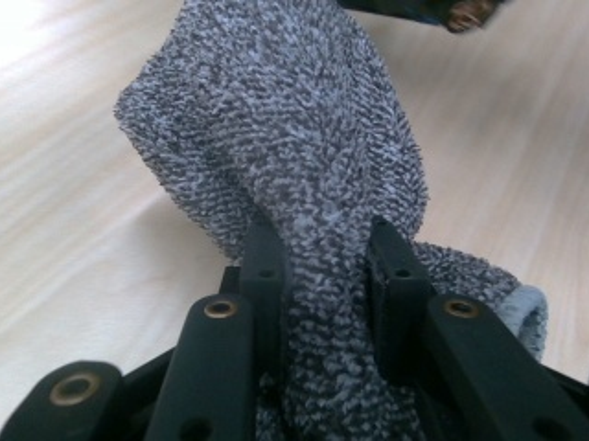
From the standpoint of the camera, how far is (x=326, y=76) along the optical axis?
99 millimetres

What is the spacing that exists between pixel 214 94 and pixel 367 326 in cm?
5.9

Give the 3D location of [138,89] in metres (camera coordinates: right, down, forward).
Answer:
(-0.039, -0.033, 0.098)

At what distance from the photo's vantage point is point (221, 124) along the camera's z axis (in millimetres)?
88

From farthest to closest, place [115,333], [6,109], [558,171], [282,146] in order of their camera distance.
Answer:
[558,171]
[6,109]
[115,333]
[282,146]

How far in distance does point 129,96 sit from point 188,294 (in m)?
0.082

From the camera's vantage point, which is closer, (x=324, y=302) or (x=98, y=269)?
(x=324, y=302)

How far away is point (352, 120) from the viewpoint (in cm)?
9.9

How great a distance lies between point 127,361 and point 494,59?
0.285 metres

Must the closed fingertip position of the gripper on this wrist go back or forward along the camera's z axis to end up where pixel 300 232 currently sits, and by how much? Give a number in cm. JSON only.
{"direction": "back", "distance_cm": 3.3}

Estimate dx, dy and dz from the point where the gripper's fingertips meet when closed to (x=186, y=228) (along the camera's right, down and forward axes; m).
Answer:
(-0.051, -0.004, 0.052)

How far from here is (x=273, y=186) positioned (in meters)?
0.084

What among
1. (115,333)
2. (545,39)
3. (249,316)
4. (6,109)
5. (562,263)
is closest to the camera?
(249,316)

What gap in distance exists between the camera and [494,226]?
21.1 centimetres

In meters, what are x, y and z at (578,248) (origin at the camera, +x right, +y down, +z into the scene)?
(0.154, 0.016, 0.221)

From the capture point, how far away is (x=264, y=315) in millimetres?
71

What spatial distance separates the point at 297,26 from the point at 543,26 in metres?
0.299

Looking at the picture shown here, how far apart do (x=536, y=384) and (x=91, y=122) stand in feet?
0.607

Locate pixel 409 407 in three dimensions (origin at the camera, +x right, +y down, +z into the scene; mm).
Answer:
(21, 34, 72)

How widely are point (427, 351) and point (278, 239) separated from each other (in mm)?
35

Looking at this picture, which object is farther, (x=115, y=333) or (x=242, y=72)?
(x=115, y=333)

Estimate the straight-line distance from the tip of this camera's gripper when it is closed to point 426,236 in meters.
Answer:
0.101

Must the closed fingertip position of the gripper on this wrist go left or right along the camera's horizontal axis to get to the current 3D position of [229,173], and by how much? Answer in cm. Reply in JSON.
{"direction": "left", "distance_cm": 2.1}

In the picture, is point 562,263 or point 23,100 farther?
point 562,263

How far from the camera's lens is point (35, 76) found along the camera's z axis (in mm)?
177

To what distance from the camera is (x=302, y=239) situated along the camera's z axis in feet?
0.263

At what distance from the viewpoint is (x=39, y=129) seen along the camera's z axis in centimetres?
16.7
